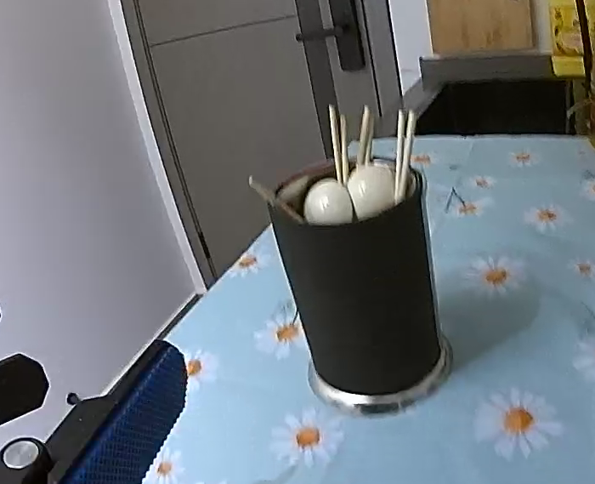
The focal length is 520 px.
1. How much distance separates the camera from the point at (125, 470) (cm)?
The point at (125, 470) sits about 8.9 cm away.
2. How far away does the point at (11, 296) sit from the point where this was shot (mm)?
Its depth is about 1412 mm.
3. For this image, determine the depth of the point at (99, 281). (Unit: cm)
172.4 cm.
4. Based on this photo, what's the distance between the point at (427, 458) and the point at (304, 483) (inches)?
3.4 in or so.
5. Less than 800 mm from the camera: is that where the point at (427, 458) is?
Yes.
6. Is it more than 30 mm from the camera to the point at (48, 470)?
Yes.
